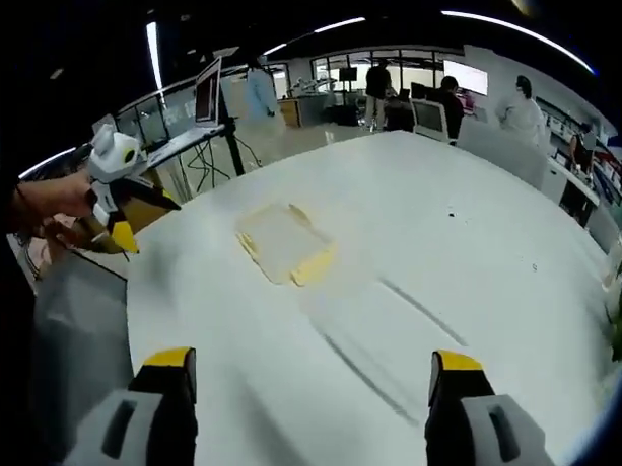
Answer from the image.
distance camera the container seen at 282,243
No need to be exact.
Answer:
13 in
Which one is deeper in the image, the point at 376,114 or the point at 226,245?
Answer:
the point at 376,114
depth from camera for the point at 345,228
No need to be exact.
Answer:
14 in
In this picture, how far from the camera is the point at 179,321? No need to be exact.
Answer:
9 in
